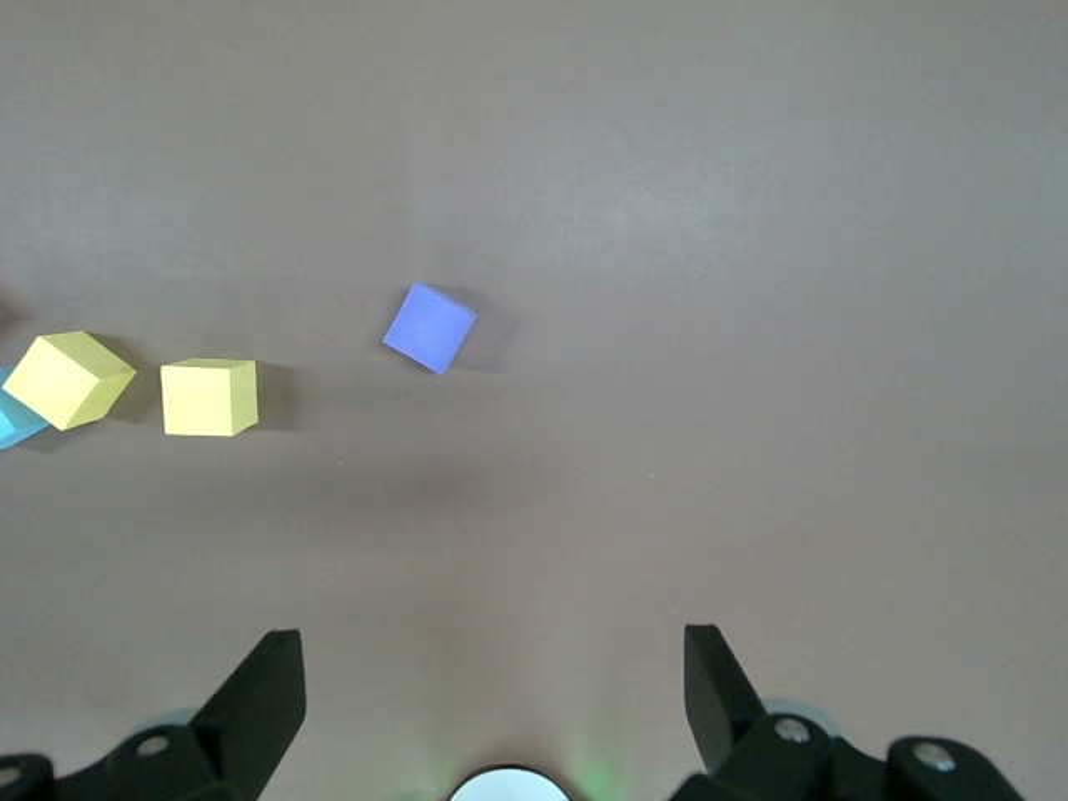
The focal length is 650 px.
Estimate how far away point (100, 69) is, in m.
0.571
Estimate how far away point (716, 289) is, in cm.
61.8
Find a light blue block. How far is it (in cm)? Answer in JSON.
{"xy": [20, 424], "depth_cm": 57.2}
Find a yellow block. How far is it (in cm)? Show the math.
Location: (69, 376)
Edges: (42, 416), (96, 341)
Apparent span = sqrt((96 - 42)**2 + (416 - 341)**2) = 92 px
Real span ~ 8.1 cm
Distance = focal length * real span / apparent span = 650 * 8.1 / 92 = 57.2 cm
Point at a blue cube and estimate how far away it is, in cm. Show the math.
Location: (428, 332)
Edges: (412, 359), (447, 297)
Apparent span = sqrt((447 - 412)**2 + (359 - 297)**2) = 71 px
Real span ~ 6.2 cm
Distance = focal length * real span / apparent span = 650 * 6.2 / 71 = 56.8 cm
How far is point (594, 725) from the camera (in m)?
0.707
